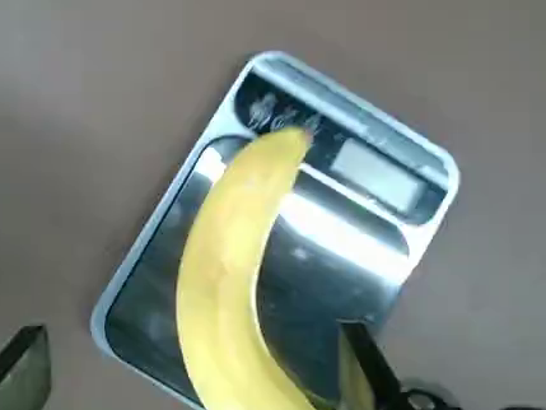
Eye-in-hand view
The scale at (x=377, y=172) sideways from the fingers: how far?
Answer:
right 10 centimeters
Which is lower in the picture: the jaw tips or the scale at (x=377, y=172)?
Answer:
the jaw tips
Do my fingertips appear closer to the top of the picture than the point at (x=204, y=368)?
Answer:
yes
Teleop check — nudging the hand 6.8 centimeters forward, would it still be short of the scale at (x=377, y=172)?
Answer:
yes
